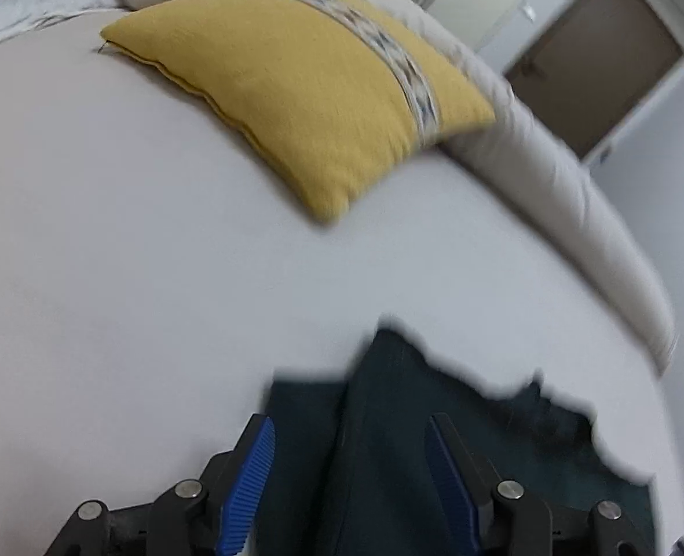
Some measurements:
what depth is the white bed sheet seen at (59,275) at
Use centimeters. Just the number.
Answer: 14.9
Give a pixel on the yellow cushion, and its distance along the optical axis in centimeters.
Answer: (314,83), 28.5 centimetres
Say the depth of the small dark teal garment seen at (395,483). Use centimeters. Just the number.
Answer: 16.0
